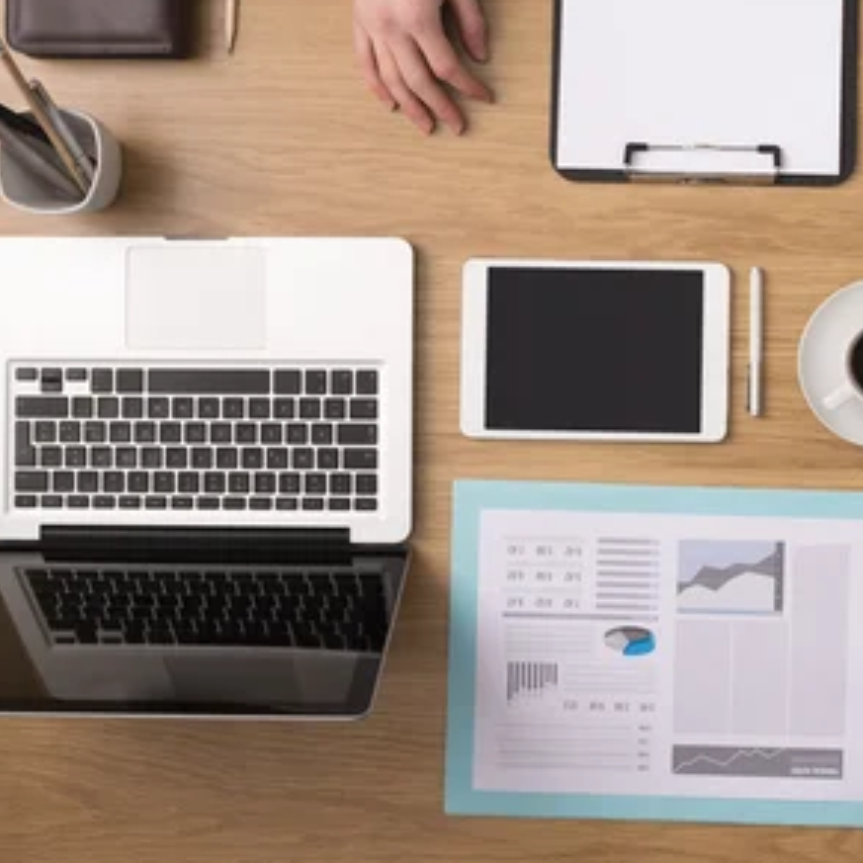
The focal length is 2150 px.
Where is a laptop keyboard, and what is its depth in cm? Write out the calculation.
Location: (194, 440)
Edges: (13, 437), (378, 440)
Size in the image = √((378 − 13)² + (440 − 437)²) = 365 px
True size ≈ 27.2 cm
Distance = focal length × true size ÷ size in the image = 2150 × 27.2 ÷ 365 = 160.2 cm
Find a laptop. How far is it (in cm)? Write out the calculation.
Location: (182, 481)
Edges: (40, 713), (324, 244)
Size in the image = √((324 − 40)² + (713 − 244)²) = 548 px
True size ≈ 40.8 cm
Distance = focal length × true size ÷ size in the image = 2150 × 40.8 ÷ 548 = 160.1 cm
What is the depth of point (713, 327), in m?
1.61
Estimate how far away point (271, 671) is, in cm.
149.5
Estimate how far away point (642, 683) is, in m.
1.61
